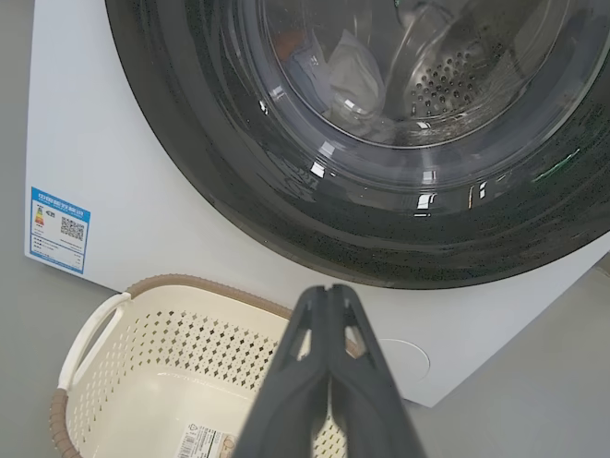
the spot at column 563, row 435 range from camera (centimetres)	68
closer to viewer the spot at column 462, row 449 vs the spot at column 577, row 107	spot at column 577, row 107
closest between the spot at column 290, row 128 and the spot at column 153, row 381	spot at column 290, row 128
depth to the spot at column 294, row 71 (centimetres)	38
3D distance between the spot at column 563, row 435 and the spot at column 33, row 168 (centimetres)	81
